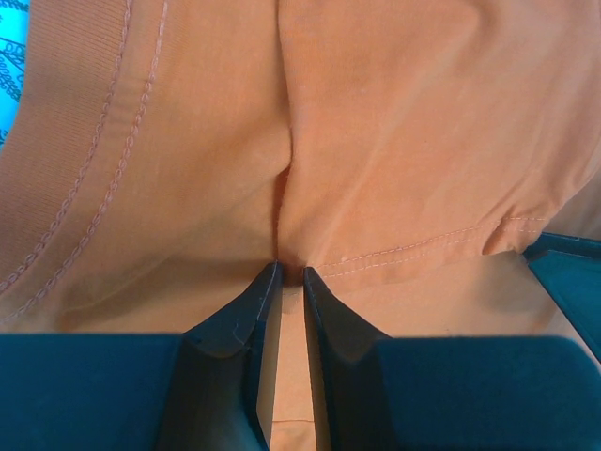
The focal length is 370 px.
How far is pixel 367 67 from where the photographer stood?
11.9cm

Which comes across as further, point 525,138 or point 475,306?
point 475,306

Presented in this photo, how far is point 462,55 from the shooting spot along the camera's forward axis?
131 millimetres

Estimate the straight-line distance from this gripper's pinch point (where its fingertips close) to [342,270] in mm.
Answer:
27

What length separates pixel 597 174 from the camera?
0.671ft

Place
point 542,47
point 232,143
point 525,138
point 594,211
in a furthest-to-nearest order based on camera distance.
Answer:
point 594,211, point 525,138, point 542,47, point 232,143

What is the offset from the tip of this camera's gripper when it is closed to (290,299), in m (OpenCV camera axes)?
(0.000, 0.014, 0.017)

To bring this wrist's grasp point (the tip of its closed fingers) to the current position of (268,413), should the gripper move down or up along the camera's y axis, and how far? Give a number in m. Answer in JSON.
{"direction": "down", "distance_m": 0.035}

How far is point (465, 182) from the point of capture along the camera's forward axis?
0.547 ft

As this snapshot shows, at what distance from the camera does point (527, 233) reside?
199mm

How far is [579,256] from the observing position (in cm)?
19.5

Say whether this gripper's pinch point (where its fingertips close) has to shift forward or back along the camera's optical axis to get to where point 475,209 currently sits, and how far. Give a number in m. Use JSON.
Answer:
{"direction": "forward", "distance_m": 0.030}

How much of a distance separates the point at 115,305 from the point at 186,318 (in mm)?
27

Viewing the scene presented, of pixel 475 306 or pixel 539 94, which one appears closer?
pixel 539 94

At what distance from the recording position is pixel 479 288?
221 mm

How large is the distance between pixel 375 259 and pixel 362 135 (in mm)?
61

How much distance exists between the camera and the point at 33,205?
0.103 meters

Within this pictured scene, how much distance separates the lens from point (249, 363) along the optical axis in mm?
64

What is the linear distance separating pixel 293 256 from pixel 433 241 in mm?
73

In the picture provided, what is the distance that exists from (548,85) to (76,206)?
0.616 ft

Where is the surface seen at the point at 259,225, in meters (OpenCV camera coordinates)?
(-0.013, -0.001, 0.140)

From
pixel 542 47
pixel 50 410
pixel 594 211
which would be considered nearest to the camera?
pixel 50 410

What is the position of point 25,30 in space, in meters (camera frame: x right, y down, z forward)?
(-0.065, -0.048, 0.088)

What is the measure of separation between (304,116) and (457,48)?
60 millimetres

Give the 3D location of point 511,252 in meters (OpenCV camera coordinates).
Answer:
(0.128, 0.014, 0.214)

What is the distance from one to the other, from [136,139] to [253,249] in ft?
0.193

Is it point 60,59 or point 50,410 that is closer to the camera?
point 50,410
